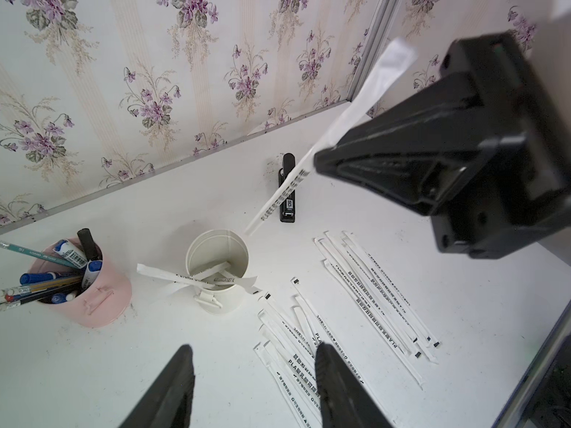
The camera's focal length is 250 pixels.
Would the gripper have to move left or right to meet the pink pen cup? Left.
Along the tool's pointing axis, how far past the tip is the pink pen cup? 19.5 centimeters.
